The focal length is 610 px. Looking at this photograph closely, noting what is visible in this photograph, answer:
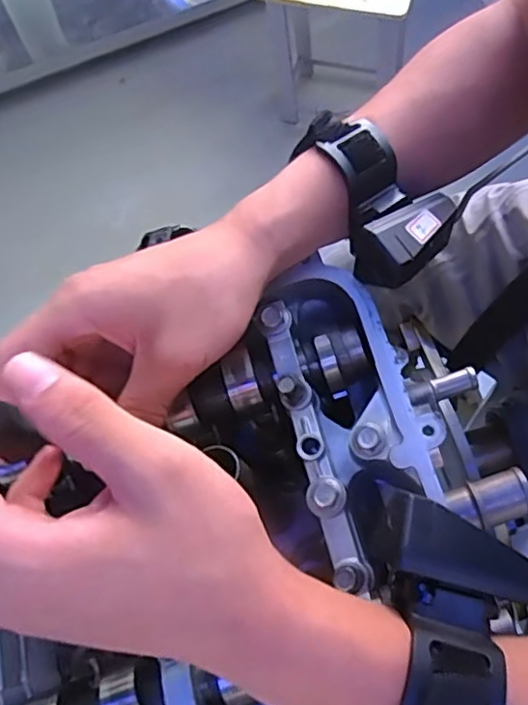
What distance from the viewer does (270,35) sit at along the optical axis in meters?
1.734

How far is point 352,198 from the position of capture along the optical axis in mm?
319

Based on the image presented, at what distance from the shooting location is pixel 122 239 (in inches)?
66.92

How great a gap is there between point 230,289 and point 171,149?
1.530 metres

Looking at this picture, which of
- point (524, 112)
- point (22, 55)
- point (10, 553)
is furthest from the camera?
point (22, 55)

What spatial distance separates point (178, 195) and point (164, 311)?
1515 mm

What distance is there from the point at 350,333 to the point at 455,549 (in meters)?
0.138

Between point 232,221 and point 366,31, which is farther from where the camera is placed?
point 366,31

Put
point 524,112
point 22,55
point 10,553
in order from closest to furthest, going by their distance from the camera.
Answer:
point 10,553 < point 524,112 < point 22,55

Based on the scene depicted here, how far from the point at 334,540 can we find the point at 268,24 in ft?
5.821

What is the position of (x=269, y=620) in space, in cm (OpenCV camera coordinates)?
(0.4, 9.0, 21.1)

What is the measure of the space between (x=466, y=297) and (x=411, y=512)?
1.031 feet

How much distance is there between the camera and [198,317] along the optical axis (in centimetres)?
28.2

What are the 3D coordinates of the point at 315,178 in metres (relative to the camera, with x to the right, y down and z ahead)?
(0.029, -0.090, 0.308)

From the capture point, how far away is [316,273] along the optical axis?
1.114ft

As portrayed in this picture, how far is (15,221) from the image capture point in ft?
5.512

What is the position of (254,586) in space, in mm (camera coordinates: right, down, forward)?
(-1, 78, 211)

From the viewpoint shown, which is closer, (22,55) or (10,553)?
(10,553)

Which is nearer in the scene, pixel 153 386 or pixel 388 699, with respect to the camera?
pixel 388 699

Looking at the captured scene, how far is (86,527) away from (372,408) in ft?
0.518

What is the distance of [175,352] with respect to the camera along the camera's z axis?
280 millimetres

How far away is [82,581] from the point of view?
20.0cm

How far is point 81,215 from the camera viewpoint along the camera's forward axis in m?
1.682
